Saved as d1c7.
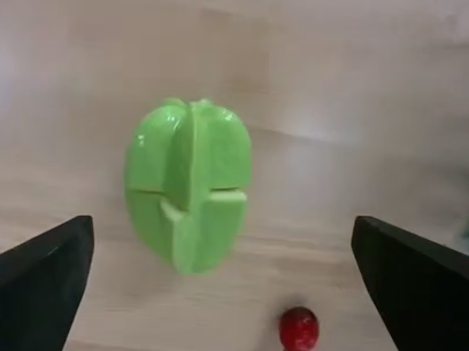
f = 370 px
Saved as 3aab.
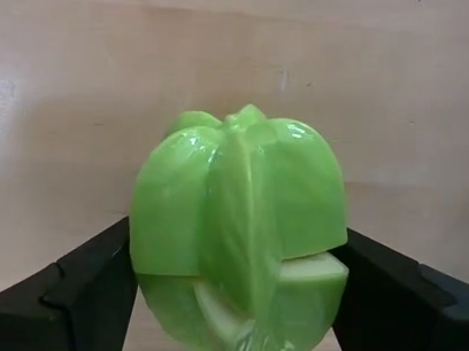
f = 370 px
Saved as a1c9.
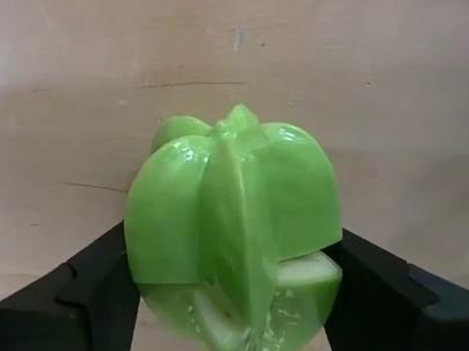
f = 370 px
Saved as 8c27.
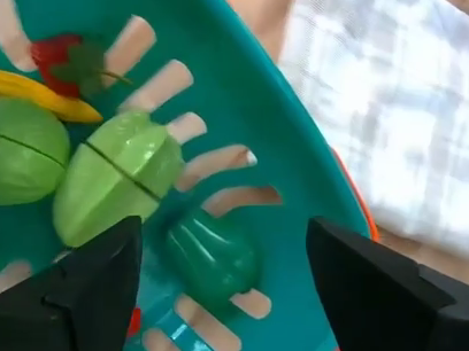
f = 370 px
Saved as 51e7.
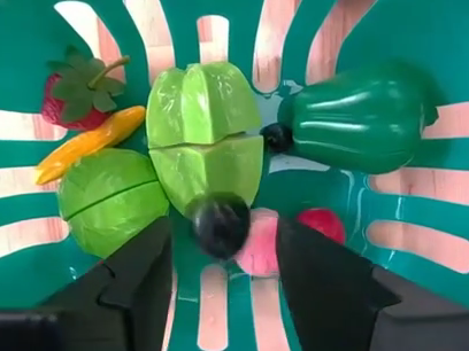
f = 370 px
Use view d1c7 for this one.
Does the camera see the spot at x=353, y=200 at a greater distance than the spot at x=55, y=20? Yes
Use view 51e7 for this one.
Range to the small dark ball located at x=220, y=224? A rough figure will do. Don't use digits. Twelve centimetres
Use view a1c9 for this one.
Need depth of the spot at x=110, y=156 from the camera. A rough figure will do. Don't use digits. Ten centimetres
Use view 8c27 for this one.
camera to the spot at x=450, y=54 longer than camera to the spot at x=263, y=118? Yes
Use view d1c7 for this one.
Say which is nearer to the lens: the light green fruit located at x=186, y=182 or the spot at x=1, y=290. The spot at x=1, y=290
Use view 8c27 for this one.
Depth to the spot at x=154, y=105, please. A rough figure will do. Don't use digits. Twenty-one centimetres
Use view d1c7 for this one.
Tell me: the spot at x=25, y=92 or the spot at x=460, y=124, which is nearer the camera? The spot at x=25, y=92
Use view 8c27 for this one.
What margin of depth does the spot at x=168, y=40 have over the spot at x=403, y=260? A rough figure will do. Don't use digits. Eight centimetres
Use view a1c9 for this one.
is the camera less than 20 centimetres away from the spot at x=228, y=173 Yes
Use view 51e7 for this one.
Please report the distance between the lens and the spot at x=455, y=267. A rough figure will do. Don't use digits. Sixteen centimetres
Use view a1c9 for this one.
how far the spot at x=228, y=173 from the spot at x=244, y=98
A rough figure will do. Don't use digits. Four centimetres
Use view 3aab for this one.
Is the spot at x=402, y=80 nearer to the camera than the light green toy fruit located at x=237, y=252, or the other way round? The light green toy fruit located at x=237, y=252
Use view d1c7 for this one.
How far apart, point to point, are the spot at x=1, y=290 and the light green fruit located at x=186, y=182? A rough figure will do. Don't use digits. Eight centimetres
